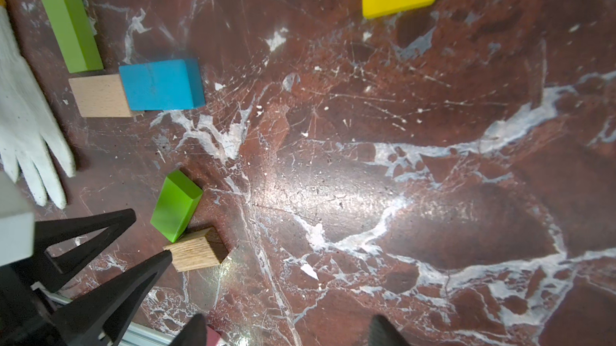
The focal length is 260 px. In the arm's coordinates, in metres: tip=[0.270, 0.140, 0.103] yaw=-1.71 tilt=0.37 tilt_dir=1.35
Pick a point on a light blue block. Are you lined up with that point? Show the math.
Light blue block: pixel (161, 86)
Where the gripper would land: (339, 198)
Offset right in the image ≈ -0.124 m
Offset up in the image ≈ 0.065 m
Image right, in the arm's axes = (cos(yaw), sin(yaw)) = (cos(-1.71), sin(-1.71)) = (-0.139, -0.990)
Image up, in the arm's axes = (-sin(yaw), cos(yaw)) = (0.990, -0.139)
Move = offset right × image right + offset up × image up = -0.124 × (-0.139, -0.990) + 0.065 × (0.990, -0.139) = (0.082, 0.114) m
New position = tip + move = (0.270, 0.140) + (0.082, 0.114) = (0.352, 0.254) m
Distance to move = √(0.082² + 0.114²) = 0.140 m
Lined up (within 0.02 m)? 0.140 ≥ 0.02, so no
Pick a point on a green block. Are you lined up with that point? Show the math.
Green block: pixel (65, 11)
Where the gripper would land: (339, 198)
Offset right in the image ≈ -0.203 m
Offset up in the image ≈ 0.109 m
Image right, in the arm's axes = (cos(yaw), sin(yaw)) = (cos(-1.71), sin(-1.71)) = (-0.139, -0.990)
Image up, in the arm's axes = (-sin(yaw), cos(yaw)) = (0.990, -0.139)
Move = offset right × image right + offset up × image up = -0.203 × (-0.139, -0.990) + 0.109 × (0.990, -0.139) = (0.136, 0.186) m
New position = tip + move = (0.270, 0.140) + (0.136, 0.186) = (0.406, 0.326) m
Distance to move = √(0.136² + 0.186²) = 0.230 m
Lined up (within 0.02 m)? 0.230 ≥ 0.02, so no
